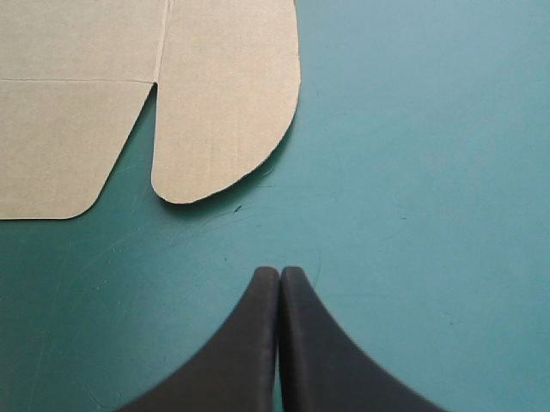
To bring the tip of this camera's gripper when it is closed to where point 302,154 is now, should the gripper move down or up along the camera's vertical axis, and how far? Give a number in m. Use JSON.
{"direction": "up", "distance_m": 0.053}

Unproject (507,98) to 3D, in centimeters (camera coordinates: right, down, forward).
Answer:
(16.2, -6.1, 29.7)

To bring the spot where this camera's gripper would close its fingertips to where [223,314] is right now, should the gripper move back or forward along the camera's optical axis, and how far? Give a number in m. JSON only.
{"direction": "forward", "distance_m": 0.107}

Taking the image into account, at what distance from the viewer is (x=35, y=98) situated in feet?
0.920

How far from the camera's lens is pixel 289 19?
0.320m

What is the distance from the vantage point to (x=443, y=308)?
0.235m

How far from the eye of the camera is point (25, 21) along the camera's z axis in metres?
0.308

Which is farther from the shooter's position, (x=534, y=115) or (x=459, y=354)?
(x=534, y=115)

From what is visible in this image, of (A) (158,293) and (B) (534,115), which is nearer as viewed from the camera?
(A) (158,293)

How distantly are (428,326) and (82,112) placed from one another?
0.807 feet

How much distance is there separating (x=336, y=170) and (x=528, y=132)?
0.438ft

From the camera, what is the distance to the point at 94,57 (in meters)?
0.296

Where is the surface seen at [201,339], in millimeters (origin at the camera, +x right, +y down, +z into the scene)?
(-38, 81, 224)

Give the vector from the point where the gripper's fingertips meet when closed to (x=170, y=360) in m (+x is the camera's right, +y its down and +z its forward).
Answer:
(-0.054, 0.057, 0.097)

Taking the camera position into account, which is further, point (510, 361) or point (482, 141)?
point (482, 141)

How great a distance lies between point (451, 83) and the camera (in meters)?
0.300

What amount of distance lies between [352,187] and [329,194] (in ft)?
0.051

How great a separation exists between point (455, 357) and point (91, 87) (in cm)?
27.4

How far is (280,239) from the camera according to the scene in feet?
0.814

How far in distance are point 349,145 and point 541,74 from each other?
156mm

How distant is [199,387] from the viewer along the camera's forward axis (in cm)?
6.5

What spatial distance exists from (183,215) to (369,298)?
0.382 ft

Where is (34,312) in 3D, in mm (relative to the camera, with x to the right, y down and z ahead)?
(-126, 67, 226)

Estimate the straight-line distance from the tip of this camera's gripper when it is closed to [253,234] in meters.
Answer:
0.127

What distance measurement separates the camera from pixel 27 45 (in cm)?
29.8
